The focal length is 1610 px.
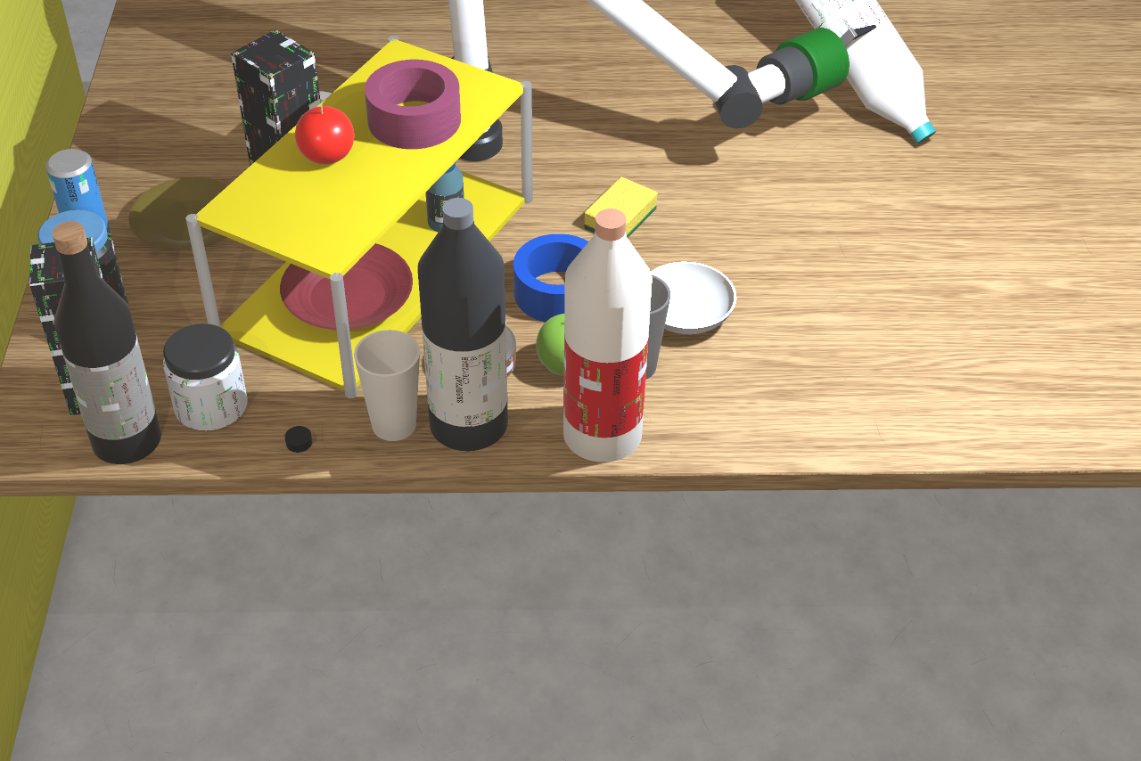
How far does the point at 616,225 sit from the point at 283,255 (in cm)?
38.6

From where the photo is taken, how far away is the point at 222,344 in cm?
174.3

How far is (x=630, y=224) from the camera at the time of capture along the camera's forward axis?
200.7 cm

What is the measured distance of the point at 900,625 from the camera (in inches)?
92.76

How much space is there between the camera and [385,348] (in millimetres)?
1750

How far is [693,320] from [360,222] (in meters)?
0.42

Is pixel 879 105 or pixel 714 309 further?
pixel 879 105

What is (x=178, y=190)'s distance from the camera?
205.7cm

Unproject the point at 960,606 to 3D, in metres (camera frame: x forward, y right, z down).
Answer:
(2.381, 0.577, 0.335)

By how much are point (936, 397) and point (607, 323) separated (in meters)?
0.45

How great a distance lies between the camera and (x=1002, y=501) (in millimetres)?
2522

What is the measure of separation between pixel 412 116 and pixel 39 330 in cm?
51.2

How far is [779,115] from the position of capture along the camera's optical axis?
2199 mm

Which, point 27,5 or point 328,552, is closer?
point 27,5

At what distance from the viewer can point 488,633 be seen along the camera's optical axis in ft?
7.67

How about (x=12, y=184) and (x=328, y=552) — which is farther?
(x=328, y=552)

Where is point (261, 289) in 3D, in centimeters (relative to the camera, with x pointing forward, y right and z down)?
(193.5, -37.2, -11.0)
